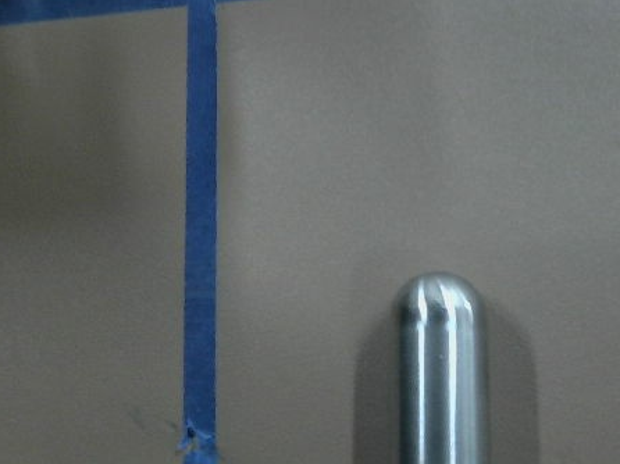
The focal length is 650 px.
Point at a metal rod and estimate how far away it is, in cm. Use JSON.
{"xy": [444, 409], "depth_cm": 16.3}
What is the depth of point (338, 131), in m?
0.19
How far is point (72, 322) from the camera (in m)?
0.19
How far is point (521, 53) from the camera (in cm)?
18.1
